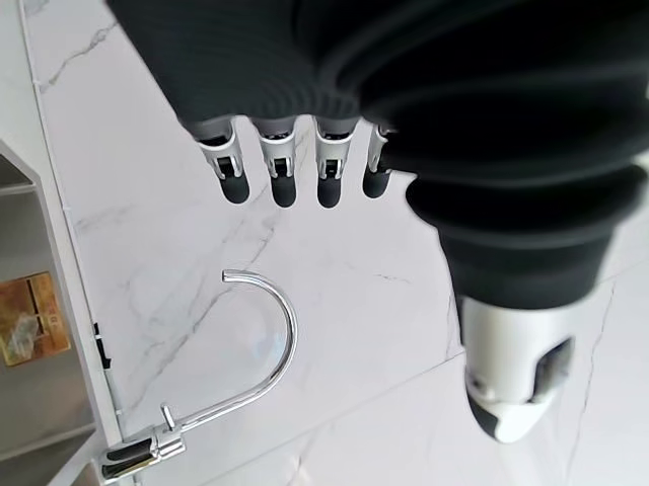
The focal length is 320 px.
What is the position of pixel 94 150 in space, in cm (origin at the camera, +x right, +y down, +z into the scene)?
(-41.8, -19.8, 55.9)

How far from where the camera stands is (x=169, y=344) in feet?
1.828

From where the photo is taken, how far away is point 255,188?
0.653 metres

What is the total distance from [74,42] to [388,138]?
2.591 ft

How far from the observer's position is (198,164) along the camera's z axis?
621 mm

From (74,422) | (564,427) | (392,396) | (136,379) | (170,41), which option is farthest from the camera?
(564,427)

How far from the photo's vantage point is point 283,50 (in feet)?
0.213

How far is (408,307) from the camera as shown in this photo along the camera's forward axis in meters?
0.745

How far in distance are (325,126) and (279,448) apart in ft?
2.084

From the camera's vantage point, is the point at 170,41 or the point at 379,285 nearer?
the point at 170,41

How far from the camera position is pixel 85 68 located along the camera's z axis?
0.572m

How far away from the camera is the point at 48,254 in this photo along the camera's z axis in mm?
427

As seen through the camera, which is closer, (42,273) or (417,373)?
(42,273)

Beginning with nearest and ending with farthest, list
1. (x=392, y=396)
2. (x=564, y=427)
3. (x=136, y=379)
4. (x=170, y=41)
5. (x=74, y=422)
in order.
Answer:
(x=170, y=41) → (x=74, y=422) → (x=136, y=379) → (x=392, y=396) → (x=564, y=427)

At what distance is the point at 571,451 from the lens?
858mm

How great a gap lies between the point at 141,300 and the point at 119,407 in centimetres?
17.5

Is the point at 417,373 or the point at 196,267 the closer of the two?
the point at 196,267

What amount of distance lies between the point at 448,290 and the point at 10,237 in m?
0.823

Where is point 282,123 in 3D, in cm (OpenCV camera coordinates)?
(-1.8, -5.0, 11.4)

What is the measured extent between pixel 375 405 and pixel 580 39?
72.5 centimetres

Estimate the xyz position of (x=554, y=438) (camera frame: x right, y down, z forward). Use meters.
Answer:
(0.595, 0.472, 0.839)

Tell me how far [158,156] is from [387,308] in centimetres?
56.4

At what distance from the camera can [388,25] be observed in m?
0.051
